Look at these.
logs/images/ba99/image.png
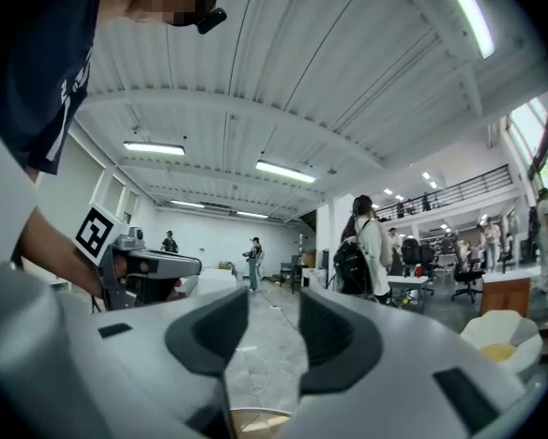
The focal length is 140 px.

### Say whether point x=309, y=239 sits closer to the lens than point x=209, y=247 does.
no

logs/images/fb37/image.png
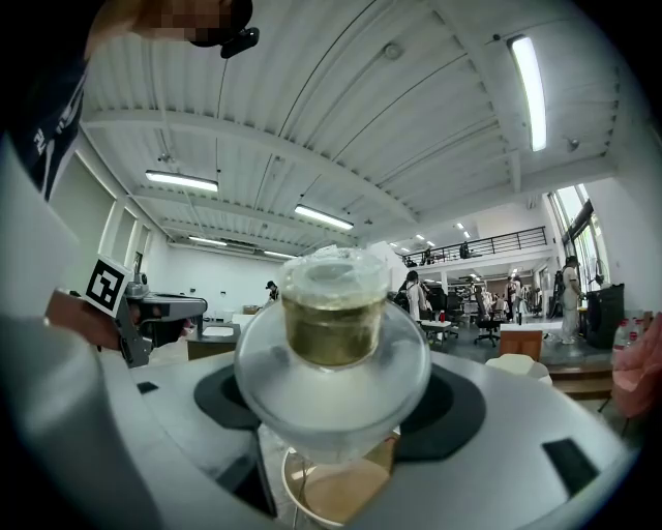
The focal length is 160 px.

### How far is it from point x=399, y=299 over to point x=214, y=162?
11.4 feet

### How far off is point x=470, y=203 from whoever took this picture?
6.9 feet

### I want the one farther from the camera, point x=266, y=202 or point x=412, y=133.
point x=266, y=202

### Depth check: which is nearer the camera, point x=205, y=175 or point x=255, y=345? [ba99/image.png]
point x=255, y=345

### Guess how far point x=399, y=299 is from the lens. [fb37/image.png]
7.6 feet

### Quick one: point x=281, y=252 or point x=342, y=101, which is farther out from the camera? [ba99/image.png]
point x=281, y=252

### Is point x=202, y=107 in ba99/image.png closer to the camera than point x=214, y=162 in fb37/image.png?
yes

